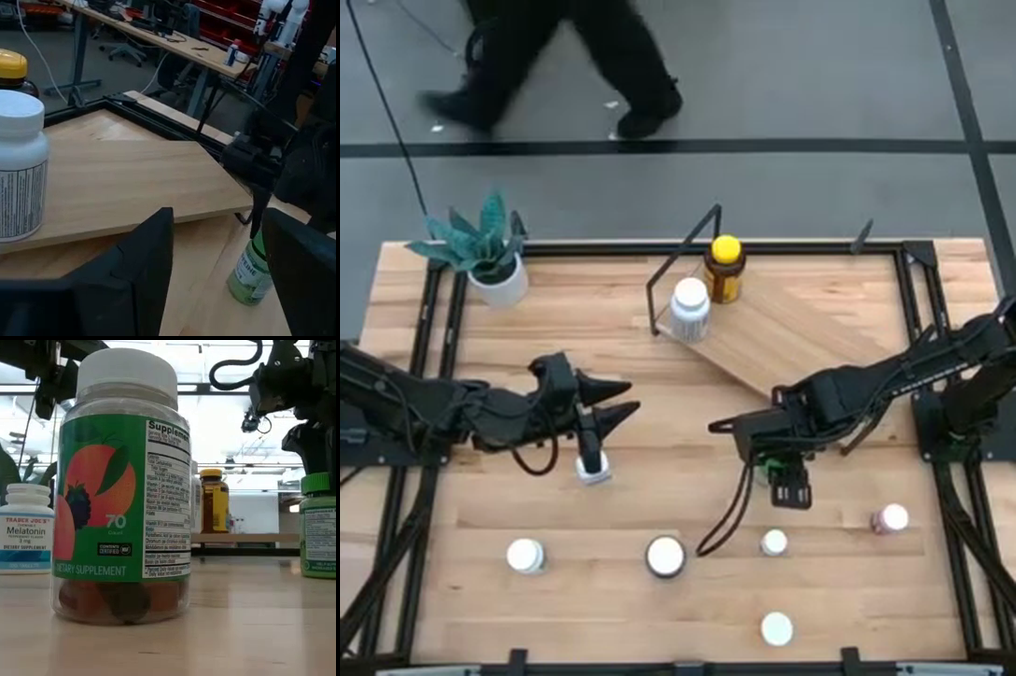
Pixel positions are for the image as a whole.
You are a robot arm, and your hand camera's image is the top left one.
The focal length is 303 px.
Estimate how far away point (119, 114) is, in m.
0.70
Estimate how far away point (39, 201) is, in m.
0.28
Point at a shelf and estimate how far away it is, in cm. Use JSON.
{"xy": [100, 177], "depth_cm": 41.1}
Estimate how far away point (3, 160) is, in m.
0.24
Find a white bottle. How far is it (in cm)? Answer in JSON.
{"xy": [7, 164], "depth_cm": 23.8}
